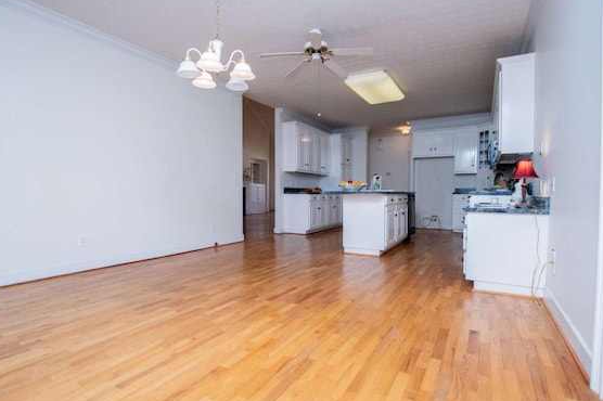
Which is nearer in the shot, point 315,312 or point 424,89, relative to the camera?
point 315,312

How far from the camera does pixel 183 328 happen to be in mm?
2053

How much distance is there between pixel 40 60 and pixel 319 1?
2889 millimetres

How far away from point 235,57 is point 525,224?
4.00 metres

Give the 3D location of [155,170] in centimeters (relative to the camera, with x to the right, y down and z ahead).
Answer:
(-202, -41, 435)

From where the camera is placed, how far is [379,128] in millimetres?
8890

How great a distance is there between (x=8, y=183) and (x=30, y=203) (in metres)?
0.26

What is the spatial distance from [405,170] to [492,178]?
2542 millimetres

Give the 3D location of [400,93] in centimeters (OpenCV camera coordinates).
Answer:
(170, -183, 536)

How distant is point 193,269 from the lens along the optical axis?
3.70m

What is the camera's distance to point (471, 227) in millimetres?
2895

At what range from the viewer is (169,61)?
4.49 m

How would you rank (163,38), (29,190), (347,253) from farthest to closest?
(347,253) → (163,38) → (29,190)

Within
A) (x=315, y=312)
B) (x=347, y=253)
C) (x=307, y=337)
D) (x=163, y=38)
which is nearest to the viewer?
(x=307, y=337)

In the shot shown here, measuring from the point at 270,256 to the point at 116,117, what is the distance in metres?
2.66

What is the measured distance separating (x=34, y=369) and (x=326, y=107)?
20.9ft

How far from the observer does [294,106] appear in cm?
688

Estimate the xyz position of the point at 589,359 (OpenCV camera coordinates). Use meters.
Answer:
(1.36, 0.75, 1.46)

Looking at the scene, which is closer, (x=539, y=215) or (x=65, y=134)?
(x=539, y=215)

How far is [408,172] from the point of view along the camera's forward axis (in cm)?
891

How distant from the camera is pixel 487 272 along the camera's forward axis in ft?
9.24

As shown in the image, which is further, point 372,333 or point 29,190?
point 29,190

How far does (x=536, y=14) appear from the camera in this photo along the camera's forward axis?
3.05 metres
